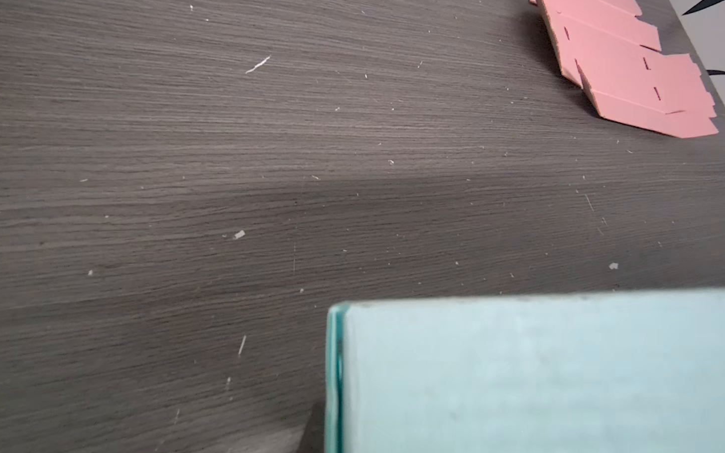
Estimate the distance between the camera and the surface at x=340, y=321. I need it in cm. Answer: around 6.6 centimetres
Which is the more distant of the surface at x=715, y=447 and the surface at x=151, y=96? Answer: the surface at x=151, y=96
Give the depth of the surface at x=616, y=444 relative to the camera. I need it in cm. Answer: around 5.7 centimetres
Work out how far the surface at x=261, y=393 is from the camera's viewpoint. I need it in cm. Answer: around 17.0 centimetres
